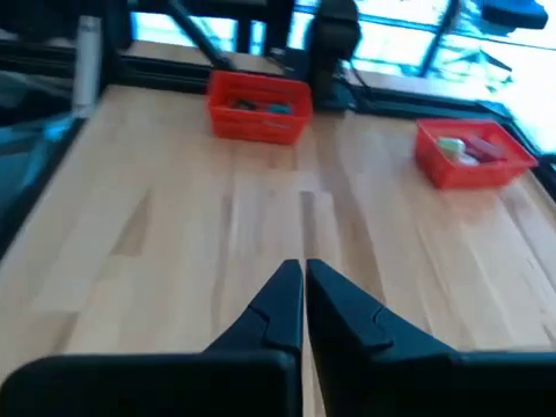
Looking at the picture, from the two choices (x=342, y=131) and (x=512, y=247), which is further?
(x=342, y=131)

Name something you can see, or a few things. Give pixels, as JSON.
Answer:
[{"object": "red mesh baskets", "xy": [261, 129]}]

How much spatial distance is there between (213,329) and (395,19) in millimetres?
3278

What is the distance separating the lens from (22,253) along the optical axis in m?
0.386

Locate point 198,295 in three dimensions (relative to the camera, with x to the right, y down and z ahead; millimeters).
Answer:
(-81, 90, 384)

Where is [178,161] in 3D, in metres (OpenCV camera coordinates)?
(-0.138, -0.066, 0.523)

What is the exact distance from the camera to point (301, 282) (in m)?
0.089

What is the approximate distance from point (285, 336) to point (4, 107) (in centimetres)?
136.3

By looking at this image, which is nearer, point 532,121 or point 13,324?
point 13,324

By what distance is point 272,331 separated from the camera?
6.4 cm

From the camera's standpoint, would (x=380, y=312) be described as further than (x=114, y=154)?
No

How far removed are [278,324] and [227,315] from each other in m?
0.323

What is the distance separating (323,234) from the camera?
46.9 cm

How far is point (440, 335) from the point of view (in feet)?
1.294

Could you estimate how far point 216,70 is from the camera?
2.031ft

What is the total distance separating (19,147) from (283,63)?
58.51 inches

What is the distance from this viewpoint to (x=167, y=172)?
1.658ft

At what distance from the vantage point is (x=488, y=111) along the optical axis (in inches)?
29.05
